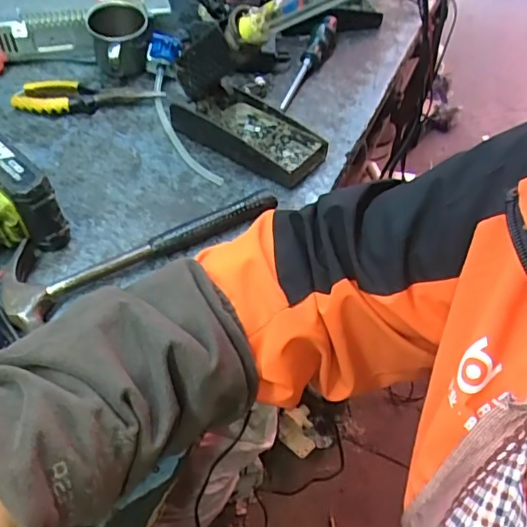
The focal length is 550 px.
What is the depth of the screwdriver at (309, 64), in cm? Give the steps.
Edge pixels: (326, 16), (285, 111)
True span across the view ≈ 13.5 cm
Span in pixels = sqrt((326 - 285)^2 + (111 - 16)^2) = 103 px
Distance from the camera = focal length * true span / span in pixels = 550 * 13.5 / 103 = 72.1 cm
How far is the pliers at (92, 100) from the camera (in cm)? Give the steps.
Edge pixels: (10, 98), (164, 97)
True span across the view ≈ 17.9 cm
Span in pixels = sqrt((164 - 10)^2 + (98 - 97)^2) = 154 px
Distance from the camera = focal length * true span / span in pixels = 550 * 17.9 / 154 = 63.9 cm
